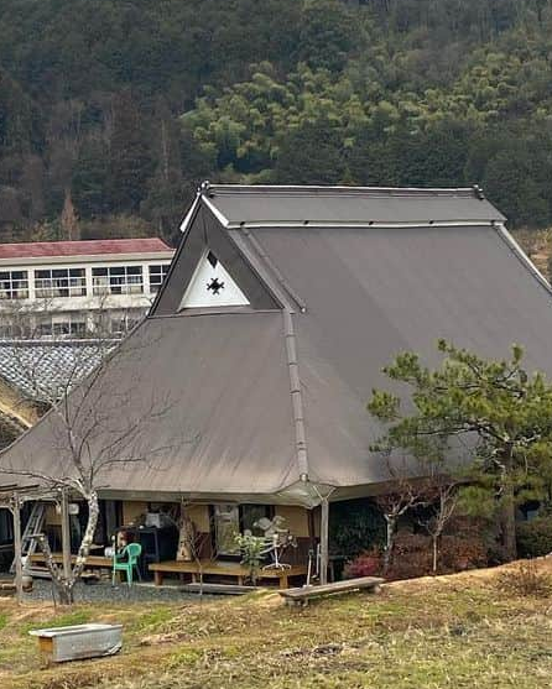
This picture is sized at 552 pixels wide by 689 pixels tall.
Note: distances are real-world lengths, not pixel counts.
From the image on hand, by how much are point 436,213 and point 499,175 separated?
1531 inches

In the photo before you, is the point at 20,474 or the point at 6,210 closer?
the point at 20,474

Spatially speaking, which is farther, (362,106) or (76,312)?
(362,106)

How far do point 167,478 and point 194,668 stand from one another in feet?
22.8

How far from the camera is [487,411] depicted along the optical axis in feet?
62.6

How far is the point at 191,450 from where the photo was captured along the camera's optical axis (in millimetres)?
21001

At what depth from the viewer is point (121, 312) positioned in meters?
62.1

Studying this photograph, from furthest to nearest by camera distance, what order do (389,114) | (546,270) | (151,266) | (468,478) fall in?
(389,114), (151,266), (546,270), (468,478)

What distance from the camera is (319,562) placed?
1935 cm

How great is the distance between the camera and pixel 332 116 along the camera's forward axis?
77487mm

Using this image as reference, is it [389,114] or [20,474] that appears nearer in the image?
[20,474]

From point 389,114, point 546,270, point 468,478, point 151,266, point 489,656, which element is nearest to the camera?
point 489,656

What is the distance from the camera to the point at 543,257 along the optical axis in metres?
58.3

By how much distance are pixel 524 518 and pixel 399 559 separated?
3543 mm

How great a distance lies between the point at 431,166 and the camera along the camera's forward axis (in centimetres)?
6880

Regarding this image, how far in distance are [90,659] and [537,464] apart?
23.5ft

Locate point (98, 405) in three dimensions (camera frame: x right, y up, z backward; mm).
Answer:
(-2701, -923, -22948)

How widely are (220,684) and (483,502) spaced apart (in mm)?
7133

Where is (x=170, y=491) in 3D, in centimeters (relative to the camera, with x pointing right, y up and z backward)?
(-143, -198, -2041)

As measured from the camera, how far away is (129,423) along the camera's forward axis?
73.4 feet

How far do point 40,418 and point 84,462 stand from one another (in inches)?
168

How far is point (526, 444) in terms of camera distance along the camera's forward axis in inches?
771

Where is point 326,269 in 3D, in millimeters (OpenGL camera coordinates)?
(791, 1208, -24361)
